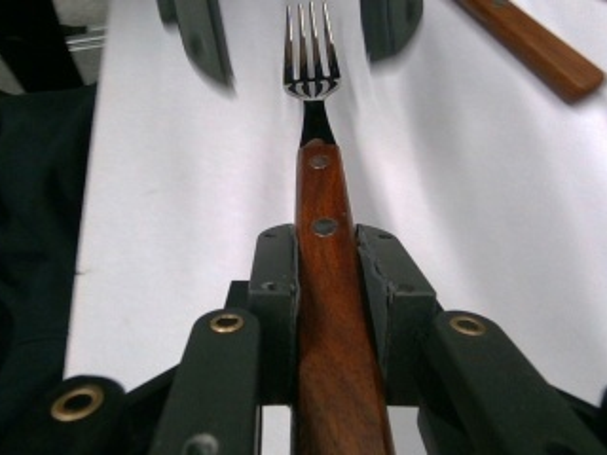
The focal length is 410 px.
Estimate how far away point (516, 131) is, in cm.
17.8
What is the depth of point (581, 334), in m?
0.142
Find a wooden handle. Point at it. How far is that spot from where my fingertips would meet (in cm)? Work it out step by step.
Where the fingertips would meet: at (314, 251), depth ≈ 11.2 cm
Wooden handle: at (568, 72), depth ≈ 17.6 cm
Forward = object depth - fingertip depth = 17.6 - 11.2 = 6.4 cm
Right of the fingertips ≈ 11.4 cm
Down from the fingertips ≈ -7.3 cm
Distance = √(forward² + right² + down²) = √(6.4² + 11.4² + (-7.3)²) = 15.0 cm
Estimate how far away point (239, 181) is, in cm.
18.1
